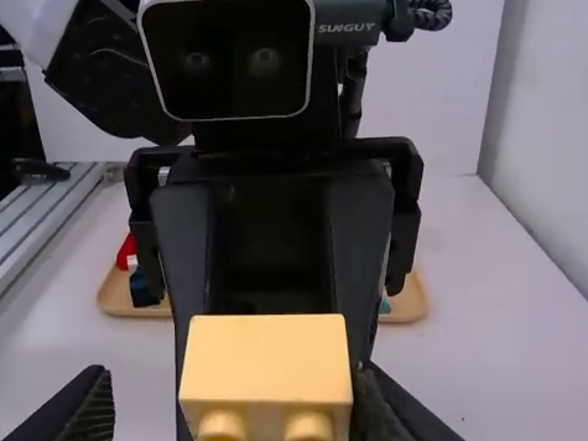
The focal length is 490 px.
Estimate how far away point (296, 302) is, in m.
0.17
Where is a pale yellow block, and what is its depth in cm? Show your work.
Location: (266, 394)
Edges: (180, 400), (352, 400)
Size in the image = 352 - 180 = 172 px
Physical size ~ 3.1 cm
Distance = focal length * physical size / size in the image = 490 * 3.1 / 172 = 8.8 cm
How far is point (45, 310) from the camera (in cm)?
57.5
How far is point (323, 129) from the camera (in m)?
0.16
